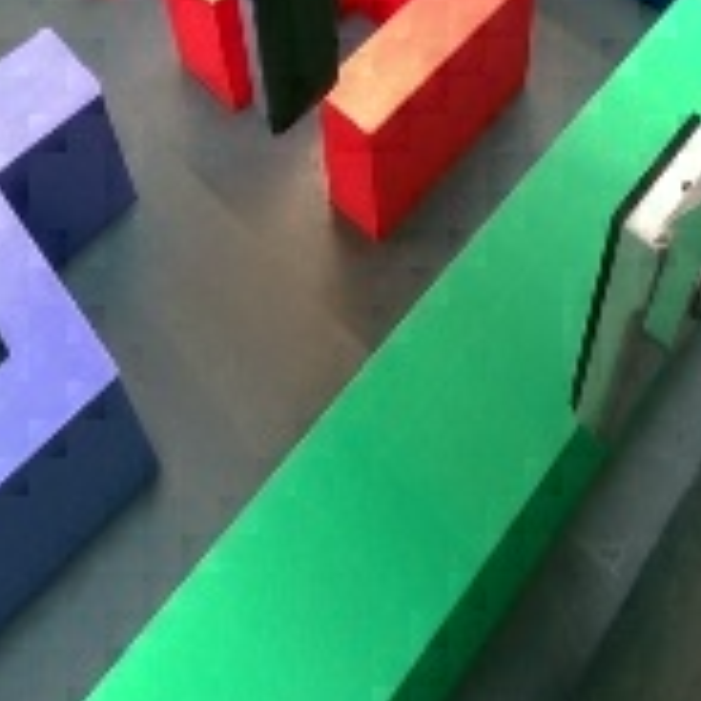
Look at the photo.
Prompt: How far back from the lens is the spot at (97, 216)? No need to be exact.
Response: Roughly 22 cm

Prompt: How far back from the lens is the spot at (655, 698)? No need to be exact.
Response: Roughly 12 cm

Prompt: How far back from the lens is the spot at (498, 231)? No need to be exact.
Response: Roughly 16 cm

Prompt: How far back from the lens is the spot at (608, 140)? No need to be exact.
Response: Roughly 17 cm

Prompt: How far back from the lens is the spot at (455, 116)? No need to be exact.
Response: Roughly 21 cm

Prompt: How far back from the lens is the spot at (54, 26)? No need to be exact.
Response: Roughly 27 cm

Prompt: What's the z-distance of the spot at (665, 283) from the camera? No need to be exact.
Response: Roughly 11 cm

